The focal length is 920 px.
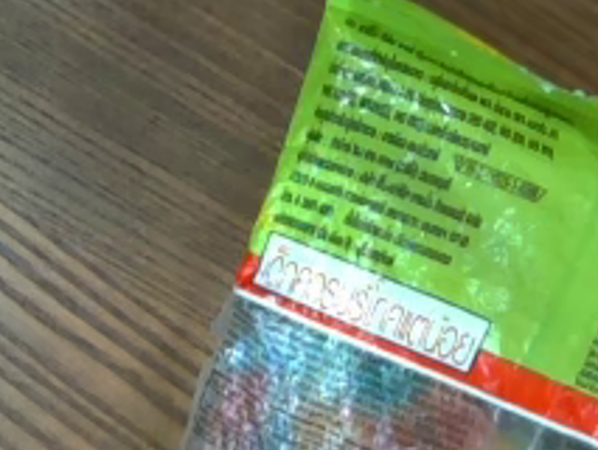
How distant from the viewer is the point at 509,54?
20.8 cm

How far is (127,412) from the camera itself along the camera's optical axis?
0.734 feet

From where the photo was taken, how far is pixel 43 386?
0.222 metres

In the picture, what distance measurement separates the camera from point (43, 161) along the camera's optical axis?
8.29 inches

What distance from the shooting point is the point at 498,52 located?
209 millimetres

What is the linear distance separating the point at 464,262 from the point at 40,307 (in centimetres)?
10.1

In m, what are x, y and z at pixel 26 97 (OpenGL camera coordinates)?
(-0.064, 0.030, -0.207)

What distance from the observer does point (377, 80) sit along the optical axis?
19.2 cm

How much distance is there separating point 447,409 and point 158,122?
0.090m

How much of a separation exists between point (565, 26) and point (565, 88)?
1.4cm

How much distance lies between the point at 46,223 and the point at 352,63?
0.081 m

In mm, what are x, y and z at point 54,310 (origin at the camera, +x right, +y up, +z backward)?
(-59, -21, -218)

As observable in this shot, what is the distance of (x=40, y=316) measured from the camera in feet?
0.717

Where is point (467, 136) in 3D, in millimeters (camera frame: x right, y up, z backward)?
(34, 18, -191)

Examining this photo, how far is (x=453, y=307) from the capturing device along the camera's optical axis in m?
0.195

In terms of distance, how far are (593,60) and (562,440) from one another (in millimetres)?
84

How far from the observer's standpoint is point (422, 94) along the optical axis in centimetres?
19.2

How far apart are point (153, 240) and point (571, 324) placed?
95 millimetres
